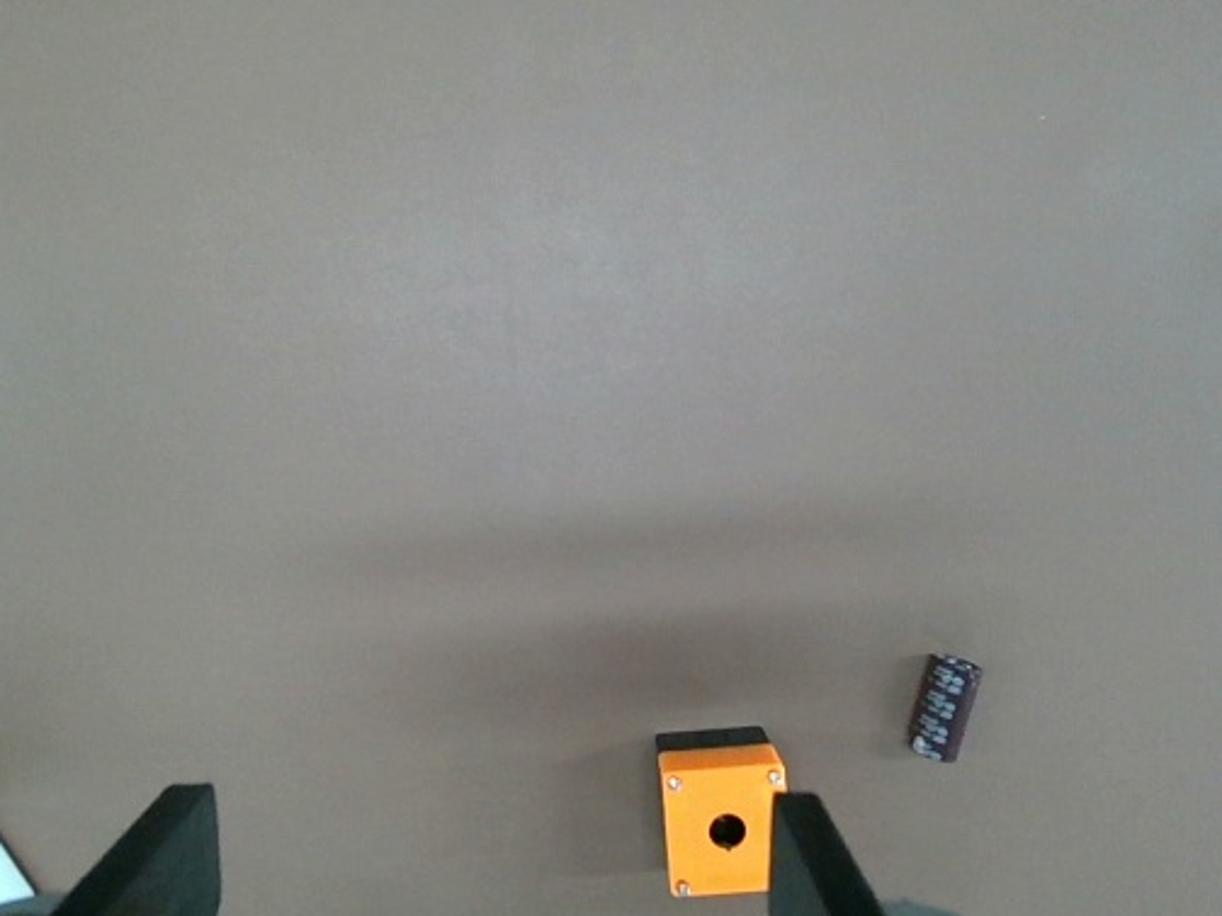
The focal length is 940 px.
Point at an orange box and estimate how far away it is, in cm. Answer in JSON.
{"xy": [722, 773], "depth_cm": 55.3}
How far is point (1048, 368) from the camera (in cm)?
58.1
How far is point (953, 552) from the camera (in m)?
0.594
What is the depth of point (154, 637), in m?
0.612
